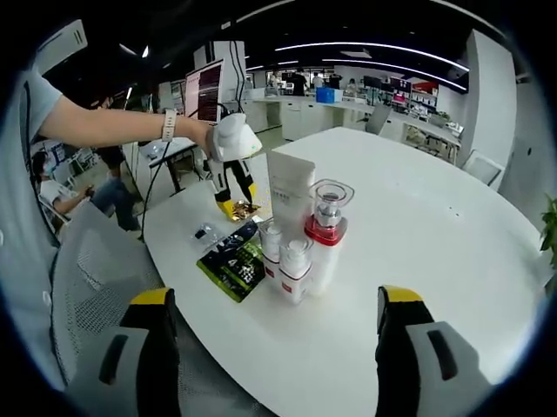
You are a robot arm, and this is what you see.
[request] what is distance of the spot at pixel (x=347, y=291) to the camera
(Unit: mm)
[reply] 235
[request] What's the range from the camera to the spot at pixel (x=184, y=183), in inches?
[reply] 76.1
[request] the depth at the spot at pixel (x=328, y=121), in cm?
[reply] 249.7
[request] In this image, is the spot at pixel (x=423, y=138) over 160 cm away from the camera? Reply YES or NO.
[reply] YES
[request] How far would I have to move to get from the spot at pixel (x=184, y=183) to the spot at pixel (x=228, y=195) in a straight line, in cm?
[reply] 188.5
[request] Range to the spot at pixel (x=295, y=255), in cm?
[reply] 16.5
